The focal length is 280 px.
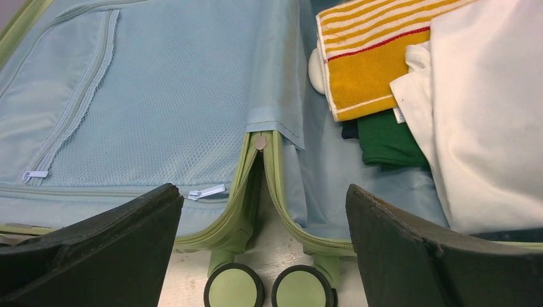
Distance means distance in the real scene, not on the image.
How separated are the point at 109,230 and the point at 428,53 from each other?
0.320m

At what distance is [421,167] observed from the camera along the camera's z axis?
30.2 centimetres

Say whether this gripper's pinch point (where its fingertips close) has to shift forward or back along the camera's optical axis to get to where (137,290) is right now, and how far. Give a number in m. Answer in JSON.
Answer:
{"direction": "back", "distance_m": 0.047}

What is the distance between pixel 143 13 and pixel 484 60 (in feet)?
1.507

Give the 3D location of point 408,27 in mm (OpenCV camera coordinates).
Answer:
(165, -154, 327)

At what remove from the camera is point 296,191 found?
0.819 feet

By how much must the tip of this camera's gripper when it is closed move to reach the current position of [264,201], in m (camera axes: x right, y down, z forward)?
(-0.001, 0.038, 0.193)

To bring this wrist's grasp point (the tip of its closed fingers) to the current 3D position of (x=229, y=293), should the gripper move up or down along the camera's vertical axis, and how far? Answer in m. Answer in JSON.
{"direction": "down", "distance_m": 0.110}

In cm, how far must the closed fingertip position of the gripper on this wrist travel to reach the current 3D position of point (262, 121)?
11.4

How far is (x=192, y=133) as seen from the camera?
29.7cm

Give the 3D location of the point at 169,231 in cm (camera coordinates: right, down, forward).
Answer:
(-4.8, 3.6, 13.2)

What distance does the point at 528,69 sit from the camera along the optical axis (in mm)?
249

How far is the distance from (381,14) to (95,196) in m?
0.395

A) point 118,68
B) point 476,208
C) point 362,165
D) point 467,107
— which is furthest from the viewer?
point 118,68

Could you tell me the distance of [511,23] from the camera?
268 millimetres

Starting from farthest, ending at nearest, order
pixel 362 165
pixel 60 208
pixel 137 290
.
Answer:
1. pixel 362 165
2. pixel 60 208
3. pixel 137 290

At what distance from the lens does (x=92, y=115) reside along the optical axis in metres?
0.360

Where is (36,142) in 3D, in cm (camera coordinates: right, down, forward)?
(-28.9, -1.8, 34.0)

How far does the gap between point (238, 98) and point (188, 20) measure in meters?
0.185

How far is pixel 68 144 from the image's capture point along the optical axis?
33.3 centimetres

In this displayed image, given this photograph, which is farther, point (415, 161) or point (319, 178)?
point (319, 178)

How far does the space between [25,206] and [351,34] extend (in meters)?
0.423

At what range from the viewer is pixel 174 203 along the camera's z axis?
0.140 meters

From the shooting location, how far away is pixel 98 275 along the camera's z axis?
80mm

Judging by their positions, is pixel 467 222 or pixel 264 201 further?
pixel 264 201

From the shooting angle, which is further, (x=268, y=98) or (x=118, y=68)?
(x=118, y=68)

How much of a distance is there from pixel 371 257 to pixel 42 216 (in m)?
0.313
